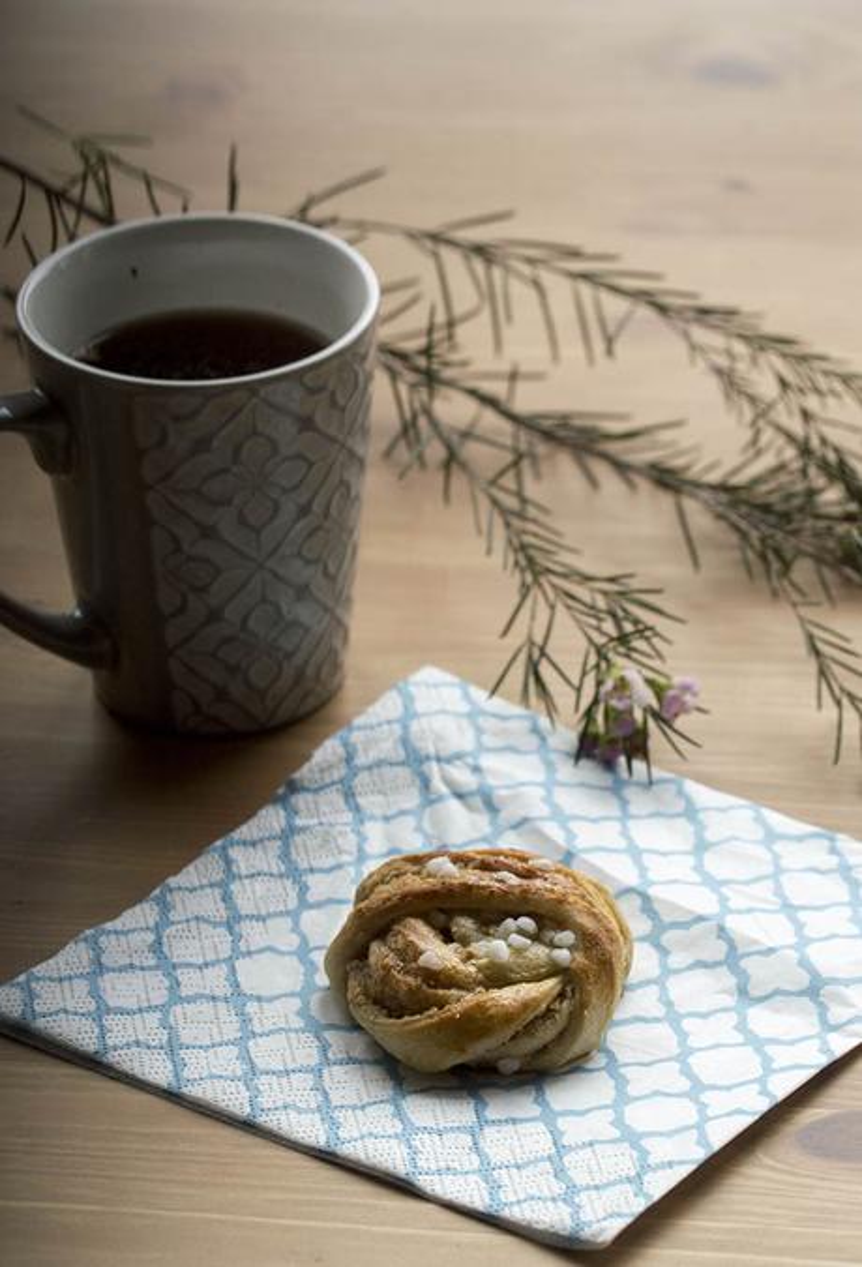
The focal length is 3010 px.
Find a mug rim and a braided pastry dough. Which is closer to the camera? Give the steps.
Mug rim: at (199, 216), depth ≈ 82.9 cm
Braided pastry dough: at (480, 958), depth ≈ 73.6 cm
Comparison: 73.6 < 82.9
Closer to the camera: braided pastry dough
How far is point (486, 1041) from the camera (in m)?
0.721
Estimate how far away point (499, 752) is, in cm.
83.0
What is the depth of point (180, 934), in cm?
77.2
